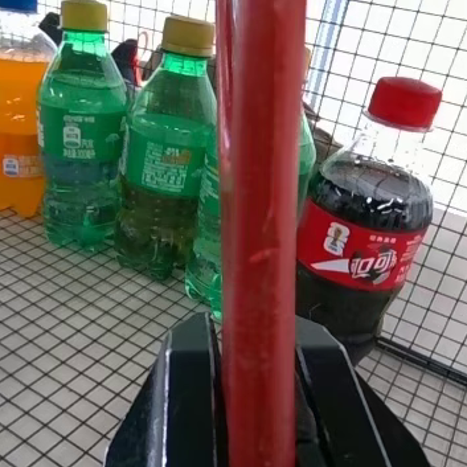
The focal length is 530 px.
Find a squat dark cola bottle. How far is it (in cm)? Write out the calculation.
Pixel: (367, 214)
Endpoints: (308, 188), (422, 238)
Span in pixels = √((422 - 308)² + (238 - 188)²) = 124 px
True span ≈ 5.9 cm
Distance from the camera = focal length · true span / span in pixels = 530 · 5.9 / 124 = 25.2 cm
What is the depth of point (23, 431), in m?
0.24
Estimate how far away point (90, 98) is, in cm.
32.8
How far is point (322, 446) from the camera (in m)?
0.06
